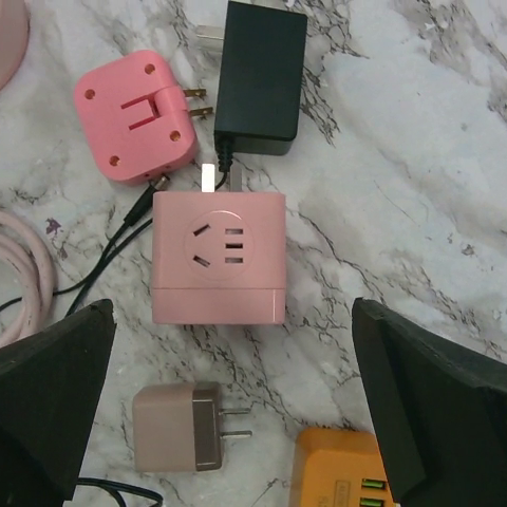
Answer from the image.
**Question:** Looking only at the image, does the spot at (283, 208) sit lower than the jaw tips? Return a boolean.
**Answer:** false

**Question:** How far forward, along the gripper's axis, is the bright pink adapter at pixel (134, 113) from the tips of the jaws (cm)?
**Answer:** approx. 12.4 centimeters

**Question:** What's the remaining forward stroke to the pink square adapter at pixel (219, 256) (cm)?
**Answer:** approx. 3.6 centimeters

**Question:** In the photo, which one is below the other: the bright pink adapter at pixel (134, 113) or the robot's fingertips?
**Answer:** the robot's fingertips

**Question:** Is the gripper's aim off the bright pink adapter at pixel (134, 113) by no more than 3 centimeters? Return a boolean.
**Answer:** false

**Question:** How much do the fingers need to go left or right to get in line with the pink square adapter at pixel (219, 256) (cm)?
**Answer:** left by 0.8 centimeters

